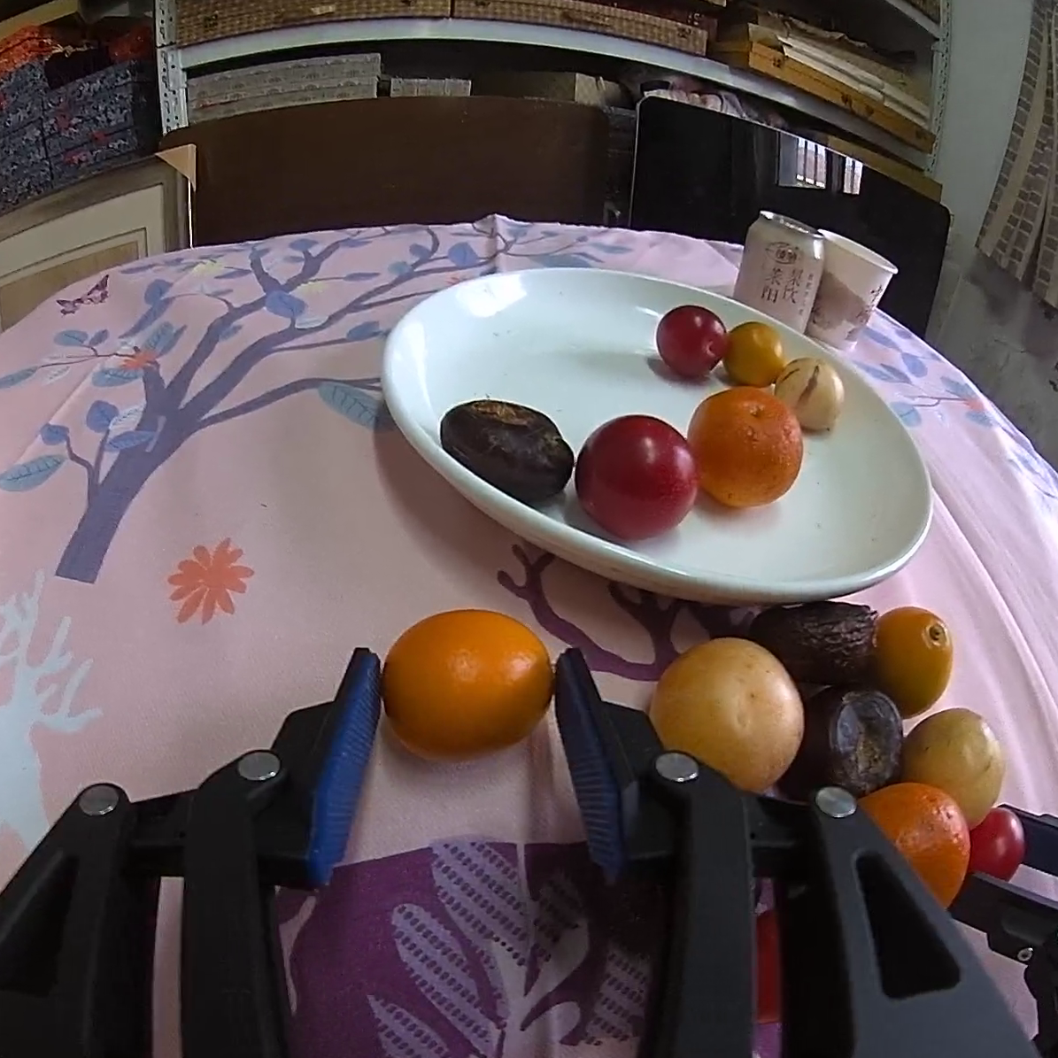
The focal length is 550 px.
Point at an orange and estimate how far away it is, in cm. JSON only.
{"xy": [467, 683], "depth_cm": 11.5}
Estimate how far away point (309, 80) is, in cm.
77.1
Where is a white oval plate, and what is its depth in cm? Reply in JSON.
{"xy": [527, 345], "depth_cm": 28.3}
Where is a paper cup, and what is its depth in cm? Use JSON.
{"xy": [850, 288], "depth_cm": 31.3}
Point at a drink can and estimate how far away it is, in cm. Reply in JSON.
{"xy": [779, 270], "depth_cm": 31.7}
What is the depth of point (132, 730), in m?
0.132
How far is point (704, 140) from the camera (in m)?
0.796
